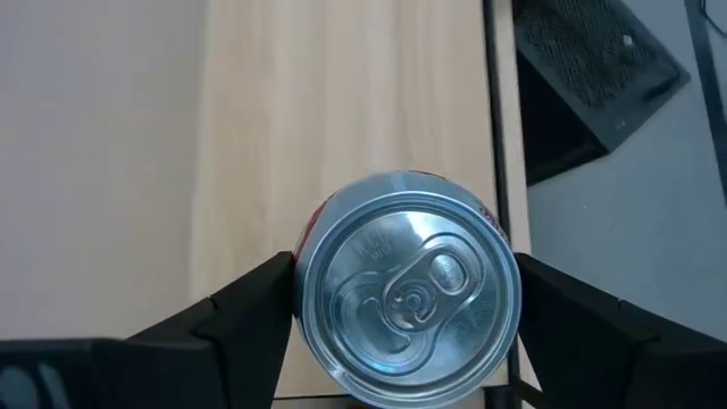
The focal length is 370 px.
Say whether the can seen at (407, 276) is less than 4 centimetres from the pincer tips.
yes
